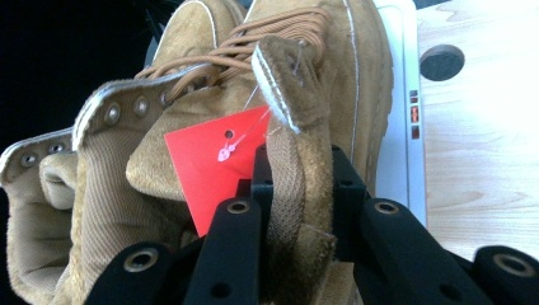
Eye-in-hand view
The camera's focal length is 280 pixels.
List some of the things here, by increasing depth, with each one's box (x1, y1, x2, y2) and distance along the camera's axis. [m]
red paper tag: [165, 107, 270, 236]; 0.127 m
white laptop: [374, 0, 427, 226]; 0.202 m

